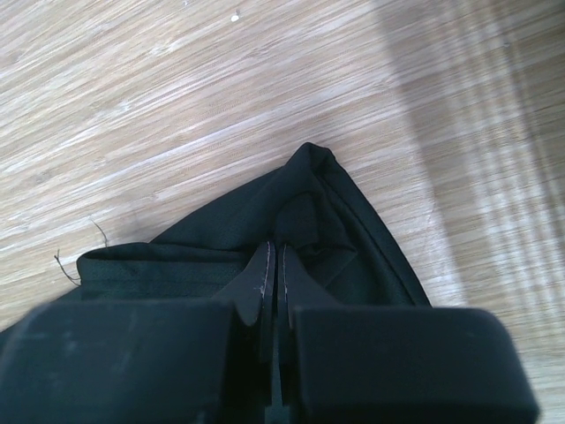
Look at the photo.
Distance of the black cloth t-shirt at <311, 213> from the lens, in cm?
15.7 cm
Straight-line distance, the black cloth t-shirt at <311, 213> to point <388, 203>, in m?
0.035 m
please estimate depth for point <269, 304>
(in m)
0.085 m
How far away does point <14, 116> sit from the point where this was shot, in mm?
204 mm
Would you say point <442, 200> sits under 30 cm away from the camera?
yes
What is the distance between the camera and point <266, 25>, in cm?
15.9 cm
